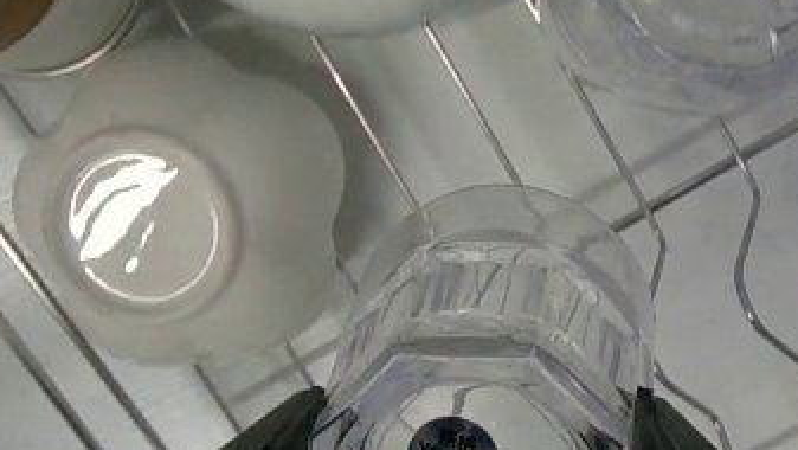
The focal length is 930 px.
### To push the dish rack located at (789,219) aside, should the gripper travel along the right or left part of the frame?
Right

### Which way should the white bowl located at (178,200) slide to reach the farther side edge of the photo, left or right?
Right

